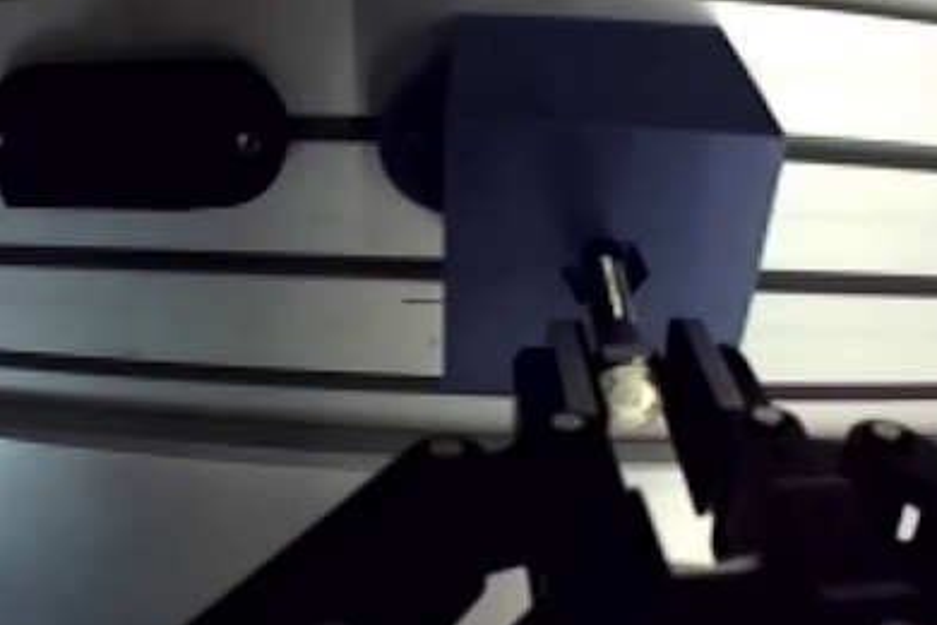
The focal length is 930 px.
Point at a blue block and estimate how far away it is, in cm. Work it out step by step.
Location: (532, 203)
Edges: (438, 213), (787, 141)
Span in the image = sqrt((787 - 438)**2 + (213 - 141)**2) = 356 px
Actual span ~ 7.9 cm
Depth = focal length * actual span / span in the image = 930 * 7.9 / 356 = 20.6 cm
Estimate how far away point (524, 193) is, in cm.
20.2
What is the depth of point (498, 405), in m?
0.334
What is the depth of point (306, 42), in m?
0.256
